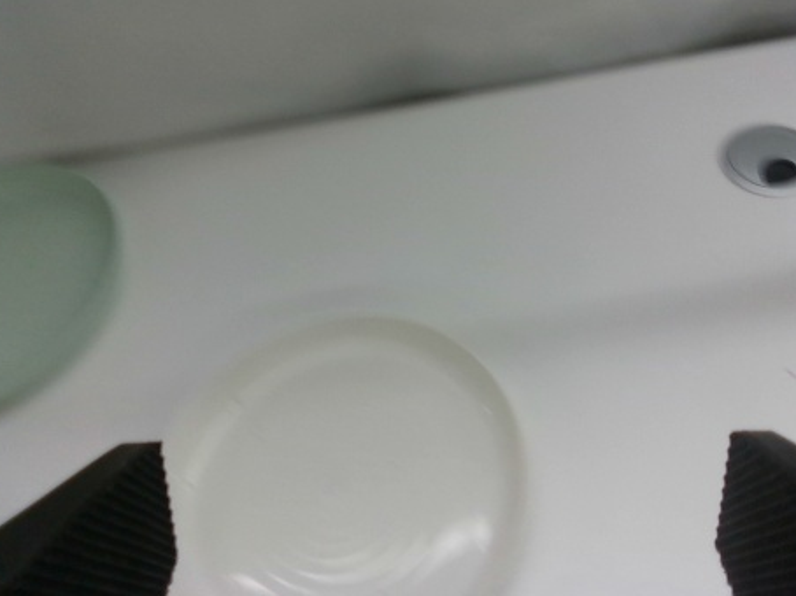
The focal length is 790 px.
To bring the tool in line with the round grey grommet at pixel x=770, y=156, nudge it right.
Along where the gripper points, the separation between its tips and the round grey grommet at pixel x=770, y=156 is 38.5 centimetres.
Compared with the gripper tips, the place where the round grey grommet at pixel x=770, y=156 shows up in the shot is higher.
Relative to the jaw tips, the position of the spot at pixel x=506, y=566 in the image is lower.
